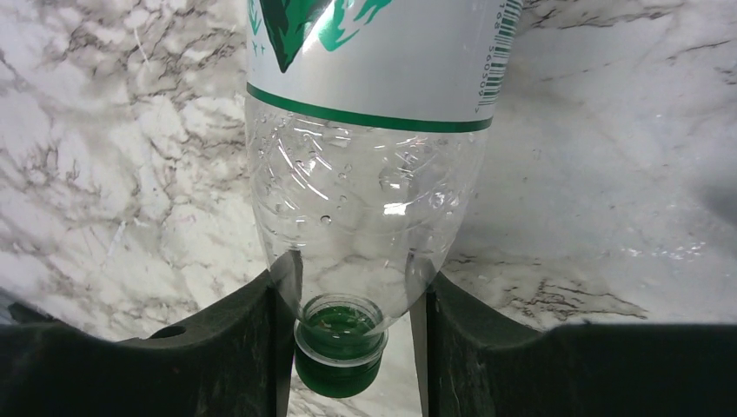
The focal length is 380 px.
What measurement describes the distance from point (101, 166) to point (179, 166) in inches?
3.73

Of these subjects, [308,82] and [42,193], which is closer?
[308,82]

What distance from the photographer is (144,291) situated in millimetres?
326

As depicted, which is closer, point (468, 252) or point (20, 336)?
point (20, 336)

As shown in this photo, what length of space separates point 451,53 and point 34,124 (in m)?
0.386

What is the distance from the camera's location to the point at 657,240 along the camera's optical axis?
13.5 centimetres

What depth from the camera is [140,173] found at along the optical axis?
0.267 metres

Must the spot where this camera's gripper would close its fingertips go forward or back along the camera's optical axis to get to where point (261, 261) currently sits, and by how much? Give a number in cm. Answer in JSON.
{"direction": "forward", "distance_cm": 9.1}

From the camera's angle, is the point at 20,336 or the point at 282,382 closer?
the point at 20,336

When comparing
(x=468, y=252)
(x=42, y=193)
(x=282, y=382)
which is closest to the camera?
(x=282, y=382)

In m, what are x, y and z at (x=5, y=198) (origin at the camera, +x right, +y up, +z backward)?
(-0.387, 0.013, -0.395)

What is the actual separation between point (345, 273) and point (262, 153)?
33 mm

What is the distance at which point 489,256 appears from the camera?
0.167m

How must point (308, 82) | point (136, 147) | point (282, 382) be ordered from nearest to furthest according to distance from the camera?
point (308, 82), point (282, 382), point (136, 147)

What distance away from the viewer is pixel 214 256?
261 mm

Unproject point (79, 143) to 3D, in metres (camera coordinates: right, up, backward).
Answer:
(-0.228, 0.053, -0.291)

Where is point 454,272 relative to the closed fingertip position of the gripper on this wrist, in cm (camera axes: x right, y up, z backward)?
(4.6, -1.1, -2.8)

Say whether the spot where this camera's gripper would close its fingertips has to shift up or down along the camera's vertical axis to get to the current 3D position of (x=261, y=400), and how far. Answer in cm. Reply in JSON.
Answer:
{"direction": "down", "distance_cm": 2.6}

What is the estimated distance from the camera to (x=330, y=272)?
0.294 ft

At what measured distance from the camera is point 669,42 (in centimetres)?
11.4

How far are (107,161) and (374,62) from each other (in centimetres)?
29.3

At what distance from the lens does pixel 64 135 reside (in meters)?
0.297

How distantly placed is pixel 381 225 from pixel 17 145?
41.7cm

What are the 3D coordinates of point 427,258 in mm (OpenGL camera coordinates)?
(14, -12, -93)

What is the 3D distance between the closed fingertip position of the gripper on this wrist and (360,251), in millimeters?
63

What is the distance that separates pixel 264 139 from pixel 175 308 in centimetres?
28.6

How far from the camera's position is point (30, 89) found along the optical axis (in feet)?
0.968
